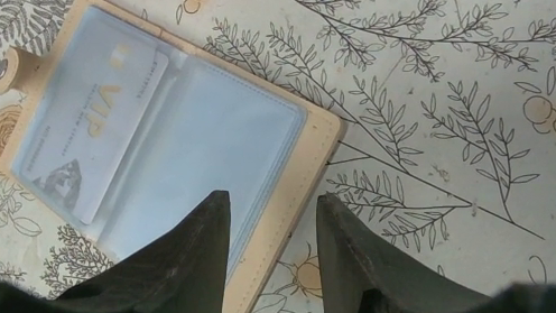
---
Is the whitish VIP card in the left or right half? left
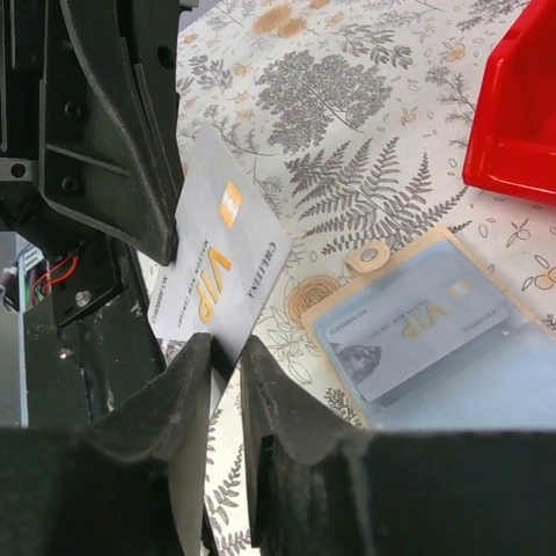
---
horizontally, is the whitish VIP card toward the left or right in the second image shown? right
